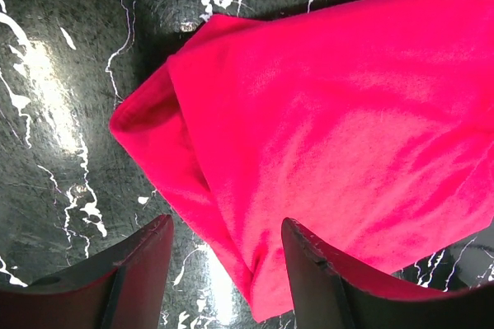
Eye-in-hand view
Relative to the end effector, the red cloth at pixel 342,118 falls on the right.
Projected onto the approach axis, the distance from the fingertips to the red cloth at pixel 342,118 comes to 6.2 centimetres.
